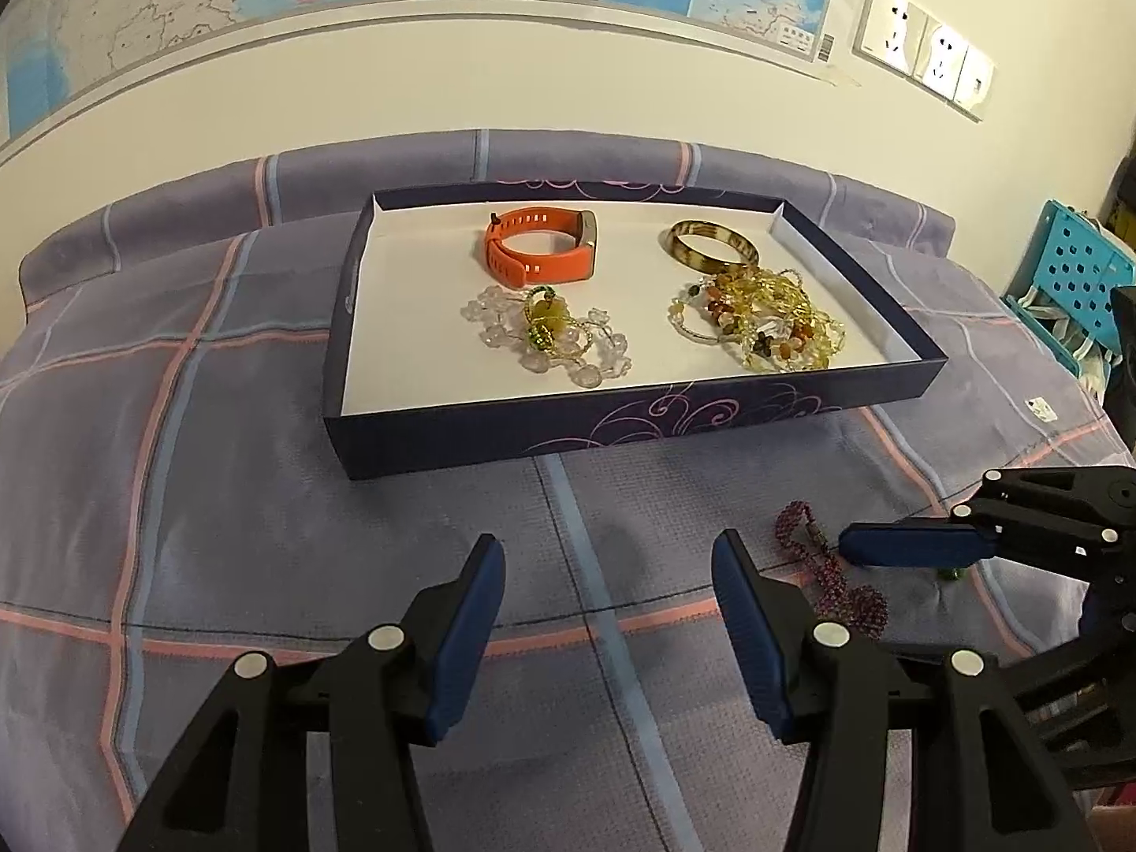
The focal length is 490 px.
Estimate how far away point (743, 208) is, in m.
0.33
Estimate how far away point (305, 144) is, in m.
0.27
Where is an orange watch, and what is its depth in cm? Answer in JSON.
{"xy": [516, 269], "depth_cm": 23.0}
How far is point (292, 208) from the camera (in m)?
0.28
